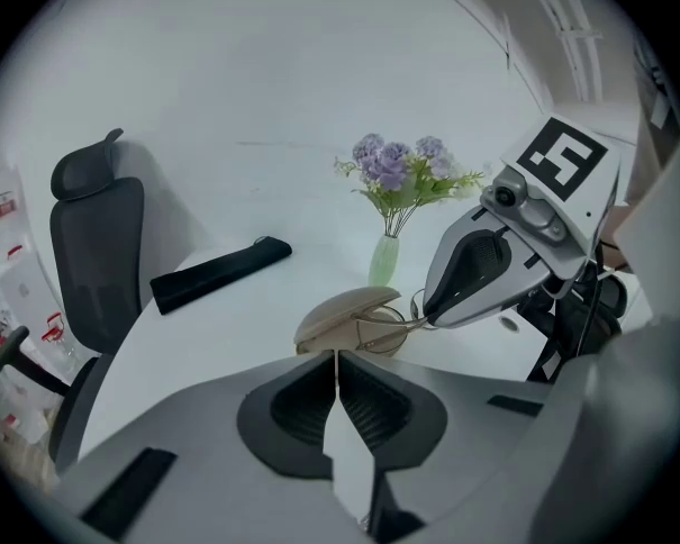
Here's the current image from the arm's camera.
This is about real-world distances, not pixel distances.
**Question:** distance pixel [406, 375] and pixel [488, 199]
Use a full sentence.
**Answer:** The vector from pixel [406, 375] to pixel [488, 199] has a length of 15.4cm.

**Question:** What's the distance to pixel [467, 207] from the camera position? Use a full sentence.
**Answer:** From the viewpoint of this photo, pixel [467, 207] is 73.1cm away.

**Question:** What's the camera depth reading for pixel [295, 127]? Use a full sentence.
**Answer:** Pixel [295, 127] sits 38.1cm from the camera.

